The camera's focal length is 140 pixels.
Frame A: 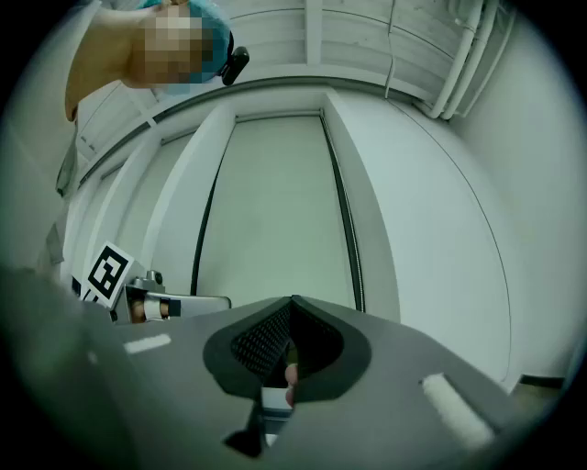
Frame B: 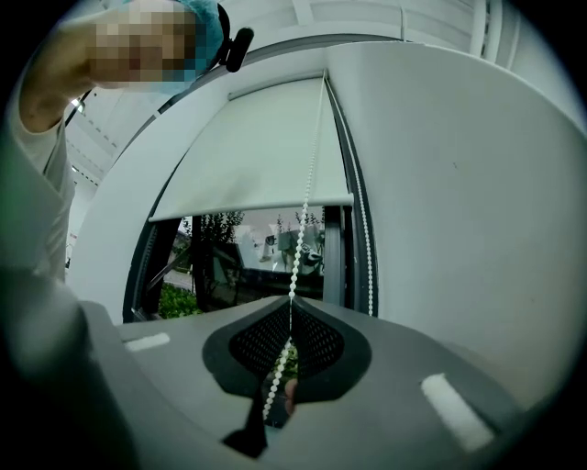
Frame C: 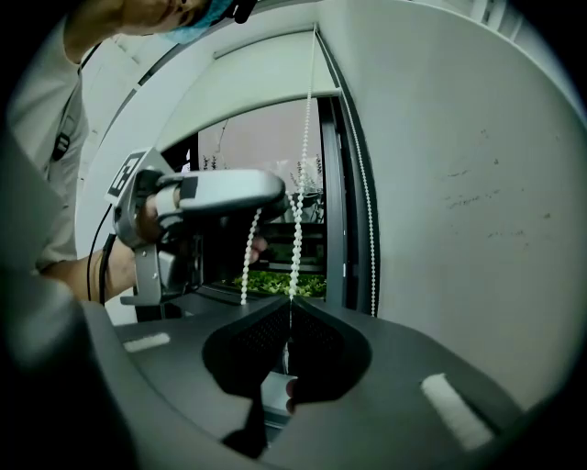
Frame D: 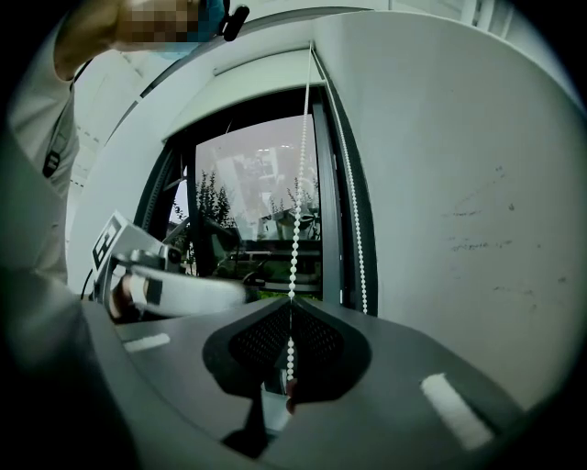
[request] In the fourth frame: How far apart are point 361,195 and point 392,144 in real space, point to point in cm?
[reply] That's roughly 10 cm.
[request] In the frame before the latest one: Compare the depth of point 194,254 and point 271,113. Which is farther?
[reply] Point 271,113 is the more distant one.
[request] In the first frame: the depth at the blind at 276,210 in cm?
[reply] Depth: 67 cm.
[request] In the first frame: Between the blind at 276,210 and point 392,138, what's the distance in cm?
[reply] approx 69 cm
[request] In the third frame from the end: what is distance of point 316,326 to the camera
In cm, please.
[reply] Approximately 8 cm.
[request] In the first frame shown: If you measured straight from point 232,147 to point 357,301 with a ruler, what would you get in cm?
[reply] Roughly 119 cm.
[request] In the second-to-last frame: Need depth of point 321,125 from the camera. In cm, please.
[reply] Close to 28 cm.
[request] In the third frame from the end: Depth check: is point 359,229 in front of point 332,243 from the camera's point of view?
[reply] Yes
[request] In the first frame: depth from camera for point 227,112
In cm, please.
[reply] Around 80 cm.
